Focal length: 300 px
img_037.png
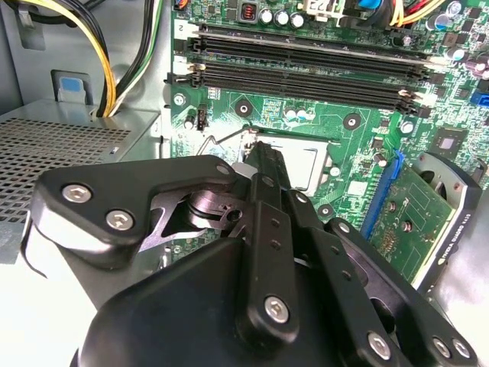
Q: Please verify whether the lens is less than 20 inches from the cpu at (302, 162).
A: Yes.
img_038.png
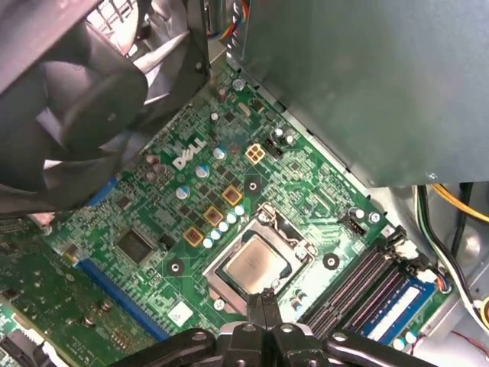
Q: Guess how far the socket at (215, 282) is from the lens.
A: Approximately 7.9 inches.
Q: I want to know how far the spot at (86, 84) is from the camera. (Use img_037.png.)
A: Approximately 8.3 inches.
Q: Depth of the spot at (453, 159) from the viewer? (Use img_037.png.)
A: Approximately 8.7 inches.
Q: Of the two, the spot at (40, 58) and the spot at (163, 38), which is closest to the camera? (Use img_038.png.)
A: The spot at (40, 58).
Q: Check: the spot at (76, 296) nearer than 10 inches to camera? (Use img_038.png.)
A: Yes.
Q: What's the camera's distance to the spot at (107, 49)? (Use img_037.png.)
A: Approximately 7.8 inches.
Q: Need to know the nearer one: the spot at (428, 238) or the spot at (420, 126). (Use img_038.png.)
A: The spot at (420, 126).
